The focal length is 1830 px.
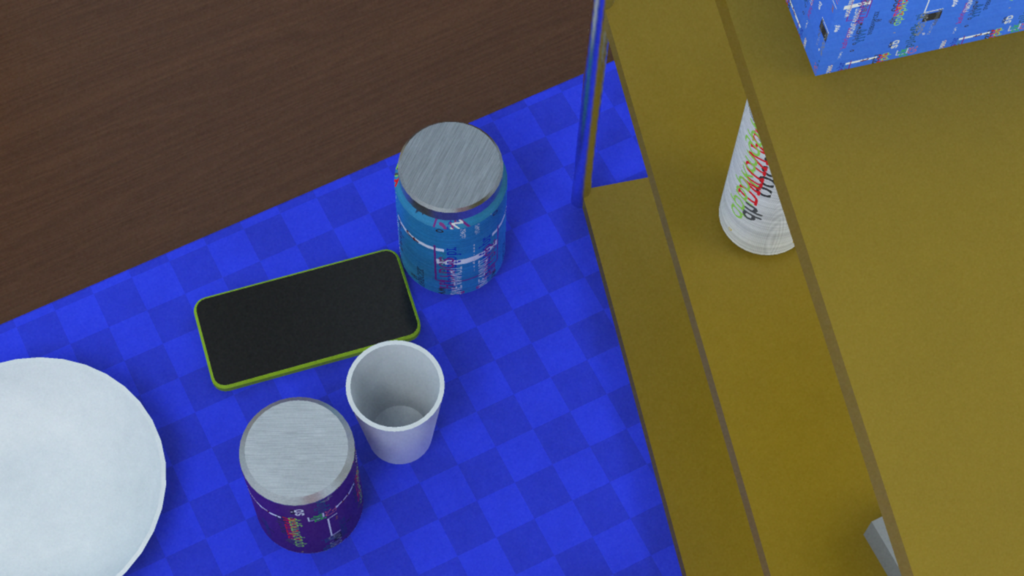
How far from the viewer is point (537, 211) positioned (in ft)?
4.495

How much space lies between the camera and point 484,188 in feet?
4.036

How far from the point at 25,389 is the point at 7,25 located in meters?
1.122

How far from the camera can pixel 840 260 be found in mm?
789

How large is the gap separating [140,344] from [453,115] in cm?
97.6

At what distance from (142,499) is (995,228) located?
66.6cm

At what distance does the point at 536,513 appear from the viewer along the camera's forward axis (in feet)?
4.160

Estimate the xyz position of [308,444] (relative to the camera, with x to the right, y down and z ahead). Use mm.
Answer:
(-130, 100, 1170)

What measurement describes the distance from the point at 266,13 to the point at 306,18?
0.165ft

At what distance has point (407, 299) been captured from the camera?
132.8 cm

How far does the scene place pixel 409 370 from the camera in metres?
1.252

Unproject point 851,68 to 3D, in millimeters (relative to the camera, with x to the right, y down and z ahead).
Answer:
(154, -100, 831)

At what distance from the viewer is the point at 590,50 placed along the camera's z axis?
1180 millimetres

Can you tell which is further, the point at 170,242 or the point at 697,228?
the point at 170,242

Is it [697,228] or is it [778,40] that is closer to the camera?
[778,40]

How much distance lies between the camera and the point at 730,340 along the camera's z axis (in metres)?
1.041

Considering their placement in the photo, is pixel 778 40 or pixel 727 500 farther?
pixel 727 500
